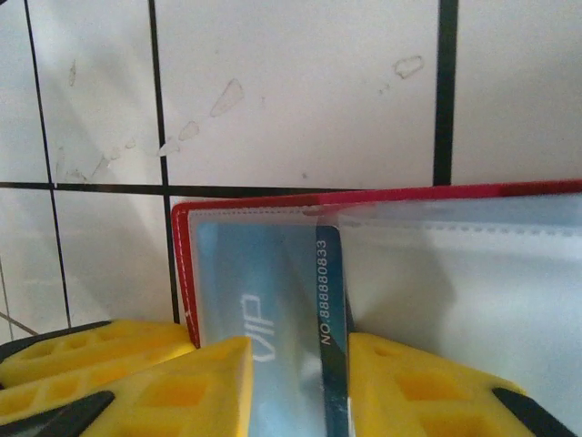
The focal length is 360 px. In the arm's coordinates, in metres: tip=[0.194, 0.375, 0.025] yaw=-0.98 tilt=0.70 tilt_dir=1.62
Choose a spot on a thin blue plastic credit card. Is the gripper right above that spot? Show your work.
Thin blue plastic credit card: at (269, 286)
Where the gripper would land: (307, 349)
Offset right in the image: about -0.012 m
Offset up in the image: about 0.016 m
Image right, in the arm's axes = (cos(yaw), sin(yaw)) = (cos(-0.98), sin(-0.98)) = (0.557, -0.830)
Image up, in the arm's axes = (-sin(yaw), cos(yaw)) = (0.830, 0.557)
Move = offset right * image right + offset up * image up = -0.012 * (0.557, -0.830) + 0.016 * (0.830, 0.557) = (0.007, 0.019) m
New position = tip + move = (0.194, 0.375) + (0.007, 0.019) = (0.201, 0.394) m
Length of the move = sqrt(0.007^2 + 0.019^2) = 0.02025 m
Lined up (within 0.02 m)? 0.02025 >= 0.02, so no
